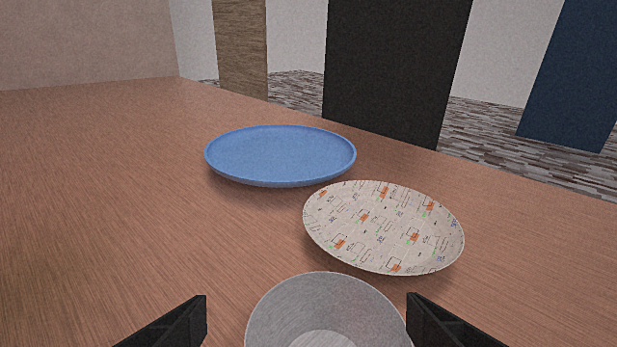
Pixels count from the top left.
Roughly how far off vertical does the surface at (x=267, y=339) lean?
31 deg.
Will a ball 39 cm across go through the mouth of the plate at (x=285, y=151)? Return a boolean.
False
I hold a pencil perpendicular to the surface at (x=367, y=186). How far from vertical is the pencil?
37 deg.
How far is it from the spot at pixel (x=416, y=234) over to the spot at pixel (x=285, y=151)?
26 cm.
